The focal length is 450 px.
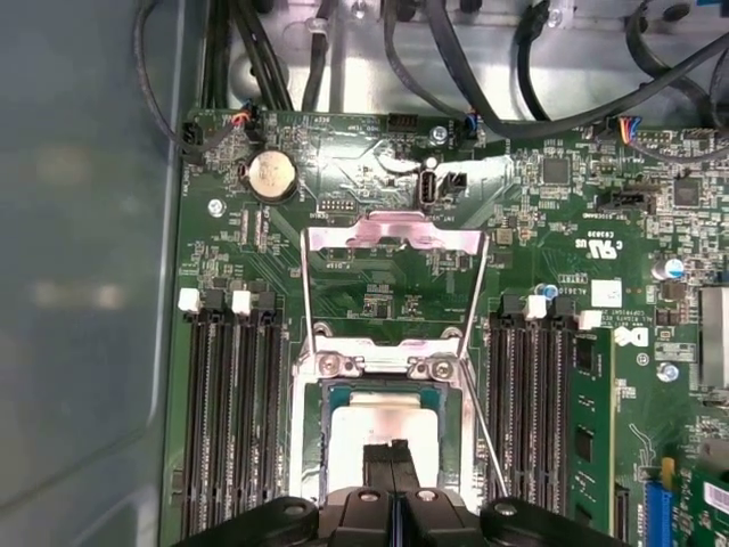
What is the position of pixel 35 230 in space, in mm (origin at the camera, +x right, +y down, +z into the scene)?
(-82, -12, 113)

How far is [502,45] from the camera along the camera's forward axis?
21.4cm

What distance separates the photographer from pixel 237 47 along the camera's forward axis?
215 mm

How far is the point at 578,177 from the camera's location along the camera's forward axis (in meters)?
0.197

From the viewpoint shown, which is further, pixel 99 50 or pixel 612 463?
pixel 612 463

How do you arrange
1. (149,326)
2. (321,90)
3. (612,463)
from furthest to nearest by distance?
(321,90) > (149,326) > (612,463)

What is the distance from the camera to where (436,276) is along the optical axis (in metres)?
0.193

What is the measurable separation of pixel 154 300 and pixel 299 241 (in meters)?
0.063

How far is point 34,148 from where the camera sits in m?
0.111

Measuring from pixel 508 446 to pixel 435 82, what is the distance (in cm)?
16.6

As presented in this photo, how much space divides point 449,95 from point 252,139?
9.4cm

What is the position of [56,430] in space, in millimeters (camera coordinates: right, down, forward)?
(-84, 42, 123)

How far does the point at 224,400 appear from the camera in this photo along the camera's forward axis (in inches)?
7.27

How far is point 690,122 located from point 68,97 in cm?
25.3

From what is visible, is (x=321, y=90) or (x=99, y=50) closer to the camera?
(x=99, y=50)

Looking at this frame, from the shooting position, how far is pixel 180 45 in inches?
7.56

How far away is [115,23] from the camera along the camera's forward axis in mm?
144

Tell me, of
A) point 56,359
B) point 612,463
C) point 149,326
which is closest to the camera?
point 56,359

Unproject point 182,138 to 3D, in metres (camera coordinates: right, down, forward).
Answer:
(-0.075, -0.058, 0.187)

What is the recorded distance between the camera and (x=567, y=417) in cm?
18.4

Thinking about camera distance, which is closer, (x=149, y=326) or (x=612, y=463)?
(x=612, y=463)

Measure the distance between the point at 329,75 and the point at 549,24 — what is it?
0.108m

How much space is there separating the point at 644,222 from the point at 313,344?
0.152 m
